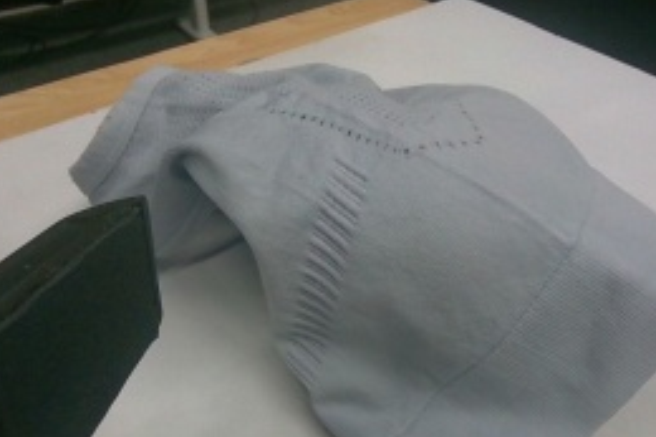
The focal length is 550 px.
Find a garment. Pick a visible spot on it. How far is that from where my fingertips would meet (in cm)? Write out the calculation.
Where the fingertips would meet: pixel (422, 237), depth ≈ 11.4 cm
Garment: pixel (435, 238), depth ≈ 18.9 cm
Ahead = object depth - fingertip depth = 18.9 - 11.4 = 7.5 cm
Right of the fingertips ≈ 1.1 cm
Down from the fingertips ≈ 0.5 cm
Distance = √(ahead² + right² + down²) = √(7.5² + 1.1² + 0.5²) = 7.6 cm
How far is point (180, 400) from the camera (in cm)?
22.9
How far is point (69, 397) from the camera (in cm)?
6.4
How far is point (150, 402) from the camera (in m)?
0.226
